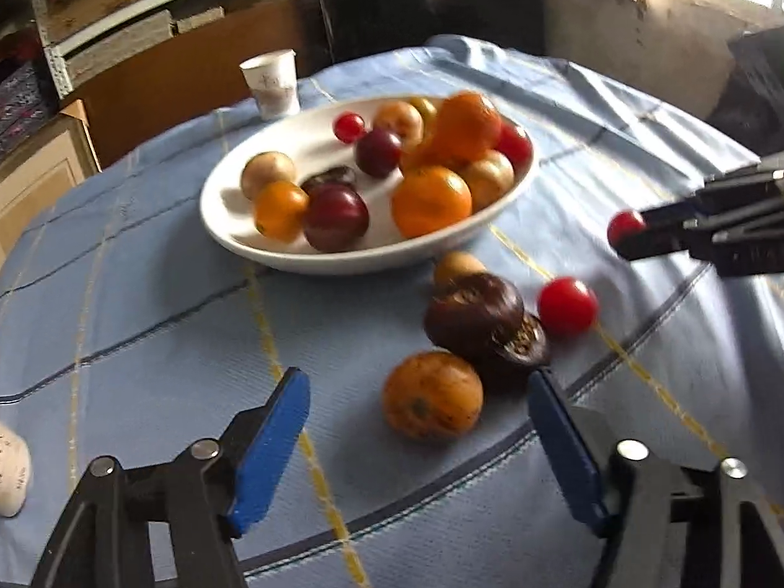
Prompt: If tape were laid horizontally from the left edge of the picture, which would it reach using less tape, the white paper cup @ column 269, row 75 or the red fruit @ column 565, row 304? Format: JSON
Response: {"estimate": "the white paper cup"}

Prompt: Which half of the frame is the worse place to drop a tool that must not touch the red fruit @ column 565, row 304, left or right? Format: JSON
Response: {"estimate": "right"}

Prompt: The white paper cup gets reached by a sideways scan starting at the image centre if the scan goes which way, right or left? Format: JSON
Response: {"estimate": "left"}

Prompt: Which of the white paper cup or the red fruit @ column 565, row 304 leaves more empty space between itself and the top of the image? Format: JSON
Response: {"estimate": "the red fruit"}

Prompt: If the items were numbered upward starting from the bottom of the picture, which of the dark purple wrinkled fruit @ column 476, row 313 or the white paper cup gets the smaller number? Format: JSON
Response: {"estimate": "the dark purple wrinkled fruit"}

